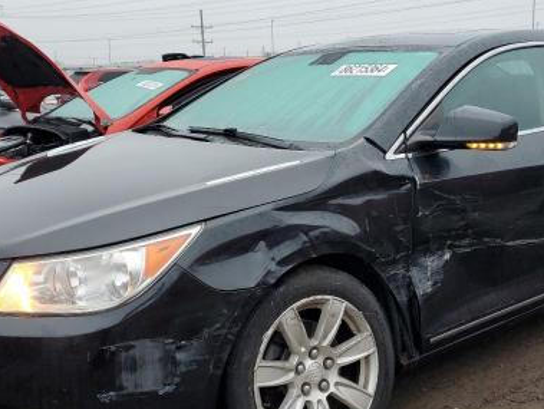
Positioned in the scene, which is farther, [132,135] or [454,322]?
[132,135]

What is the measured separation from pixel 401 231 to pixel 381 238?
0.36 feet

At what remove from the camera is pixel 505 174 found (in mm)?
3286

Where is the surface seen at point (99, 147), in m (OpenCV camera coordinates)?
(-0.76, -0.25, 3.52)

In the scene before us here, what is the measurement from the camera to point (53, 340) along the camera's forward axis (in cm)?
228

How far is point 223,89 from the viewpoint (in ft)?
13.4

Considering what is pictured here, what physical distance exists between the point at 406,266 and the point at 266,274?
2.22ft

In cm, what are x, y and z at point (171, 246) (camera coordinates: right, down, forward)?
(-31, 13, 241)

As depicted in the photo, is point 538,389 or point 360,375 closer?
point 360,375

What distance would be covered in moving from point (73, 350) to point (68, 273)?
23 centimetres

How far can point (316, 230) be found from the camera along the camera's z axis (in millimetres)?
2664

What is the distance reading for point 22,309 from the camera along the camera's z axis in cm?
234

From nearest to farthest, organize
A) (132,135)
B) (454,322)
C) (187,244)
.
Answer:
(187,244) < (454,322) < (132,135)

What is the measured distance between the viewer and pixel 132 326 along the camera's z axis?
2.31 meters

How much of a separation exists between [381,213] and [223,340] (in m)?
0.81

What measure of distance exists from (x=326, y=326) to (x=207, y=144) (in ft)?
3.19

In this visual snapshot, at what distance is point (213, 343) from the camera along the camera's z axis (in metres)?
2.41

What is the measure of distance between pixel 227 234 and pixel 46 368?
0.66m

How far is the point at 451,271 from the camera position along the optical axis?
309 cm

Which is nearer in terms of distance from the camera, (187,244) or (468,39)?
(187,244)

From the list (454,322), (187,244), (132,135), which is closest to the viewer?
(187,244)

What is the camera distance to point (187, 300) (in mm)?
2376

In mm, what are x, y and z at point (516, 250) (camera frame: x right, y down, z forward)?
(1063, 200, 3339)
